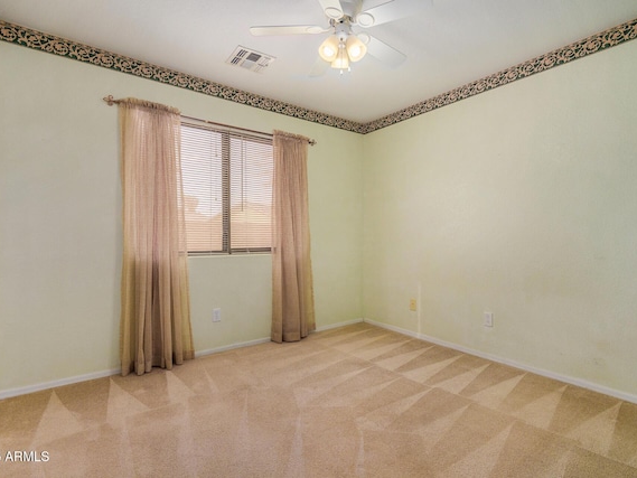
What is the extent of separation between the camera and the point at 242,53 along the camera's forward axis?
2.62 m

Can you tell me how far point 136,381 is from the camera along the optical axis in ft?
8.50

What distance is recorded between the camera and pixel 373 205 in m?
4.19

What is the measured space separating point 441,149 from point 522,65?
95 centimetres

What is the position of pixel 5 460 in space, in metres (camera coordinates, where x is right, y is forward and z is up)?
(-1.56, 1.69, -1.10)

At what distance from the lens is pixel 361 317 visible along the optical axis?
4.34 metres

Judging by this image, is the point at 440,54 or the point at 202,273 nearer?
the point at 440,54

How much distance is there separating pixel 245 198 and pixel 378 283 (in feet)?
6.30

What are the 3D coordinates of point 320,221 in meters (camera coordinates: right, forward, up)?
(0.03, 3.94, 0.21)

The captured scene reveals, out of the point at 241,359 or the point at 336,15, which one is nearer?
the point at 336,15

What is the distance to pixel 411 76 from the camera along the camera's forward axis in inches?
117

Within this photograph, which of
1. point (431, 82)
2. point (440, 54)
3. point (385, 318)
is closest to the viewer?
point (440, 54)

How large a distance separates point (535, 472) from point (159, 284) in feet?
9.07

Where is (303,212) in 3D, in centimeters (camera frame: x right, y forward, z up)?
(-16, 371, 30)

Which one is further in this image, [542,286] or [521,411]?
[542,286]

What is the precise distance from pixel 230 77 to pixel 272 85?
1.30 feet

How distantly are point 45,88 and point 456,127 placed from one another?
3435mm

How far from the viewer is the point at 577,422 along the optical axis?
6.37 feet

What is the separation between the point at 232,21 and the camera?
2242mm

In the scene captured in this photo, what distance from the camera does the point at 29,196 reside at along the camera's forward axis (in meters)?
2.39

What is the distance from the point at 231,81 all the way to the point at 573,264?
330 centimetres

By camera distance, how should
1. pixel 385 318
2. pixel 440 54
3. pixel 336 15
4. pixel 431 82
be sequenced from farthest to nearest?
pixel 385 318
pixel 431 82
pixel 440 54
pixel 336 15

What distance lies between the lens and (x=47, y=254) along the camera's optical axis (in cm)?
245
